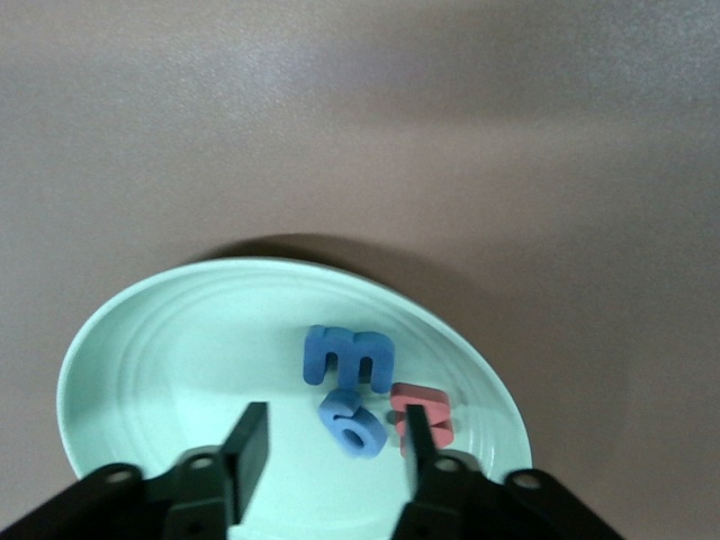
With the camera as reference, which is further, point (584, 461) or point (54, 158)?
point (584, 461)

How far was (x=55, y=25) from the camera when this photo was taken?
14.4cm

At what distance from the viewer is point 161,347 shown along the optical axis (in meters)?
0.189

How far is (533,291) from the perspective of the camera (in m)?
0.164

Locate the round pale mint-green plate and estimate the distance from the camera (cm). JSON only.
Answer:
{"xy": [145, 360], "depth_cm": 19.1}

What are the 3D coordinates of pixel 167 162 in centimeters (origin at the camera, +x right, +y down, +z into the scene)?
(-7.2, -4.1, 15.9)

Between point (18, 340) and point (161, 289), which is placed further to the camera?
point (18, 340)

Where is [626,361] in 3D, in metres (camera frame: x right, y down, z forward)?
(0.104, 0.034, 0.171)

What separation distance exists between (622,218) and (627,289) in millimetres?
28

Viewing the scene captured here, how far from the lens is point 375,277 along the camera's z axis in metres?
0.168

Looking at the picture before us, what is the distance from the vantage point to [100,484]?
103mm

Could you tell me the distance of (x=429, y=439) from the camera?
0.132 meters

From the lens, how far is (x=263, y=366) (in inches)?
7.42

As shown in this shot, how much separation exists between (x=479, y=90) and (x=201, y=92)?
92mm

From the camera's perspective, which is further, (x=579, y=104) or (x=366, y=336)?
(x=366, y=336)

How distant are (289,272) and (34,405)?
0.169 m

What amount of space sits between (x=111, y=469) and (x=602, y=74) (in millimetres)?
176

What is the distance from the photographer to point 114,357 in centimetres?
18.5
